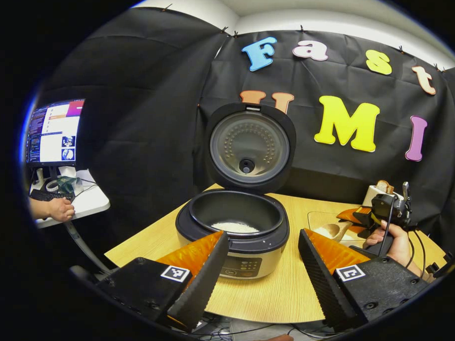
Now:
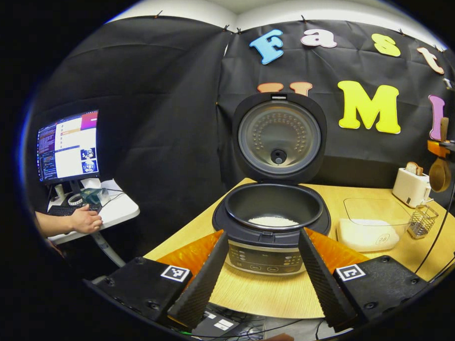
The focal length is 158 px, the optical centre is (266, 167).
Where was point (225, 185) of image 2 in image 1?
[197, 187]
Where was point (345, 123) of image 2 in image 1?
[321, 138]
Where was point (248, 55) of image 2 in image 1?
[238, 60]
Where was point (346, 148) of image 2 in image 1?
[318, 162]
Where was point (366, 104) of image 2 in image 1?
[344, 121]
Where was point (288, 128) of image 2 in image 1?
[258, 139]
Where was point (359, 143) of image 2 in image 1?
[332, 159]
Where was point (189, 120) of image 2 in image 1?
[169, 118]
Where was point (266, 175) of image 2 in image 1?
[233, 183]
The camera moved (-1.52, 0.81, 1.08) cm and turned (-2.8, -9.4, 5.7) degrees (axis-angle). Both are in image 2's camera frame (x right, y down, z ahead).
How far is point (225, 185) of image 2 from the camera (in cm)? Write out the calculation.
Match in image 1: (197, 187)
Lens distortion: too large to triangulate
Depth by eye ≈ 99.4 cm
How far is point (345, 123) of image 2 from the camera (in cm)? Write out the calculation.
Match in image 1: (321, 138)
Lens distortion: too large to triangulate
Depth by eye ≈ 66.8 cm
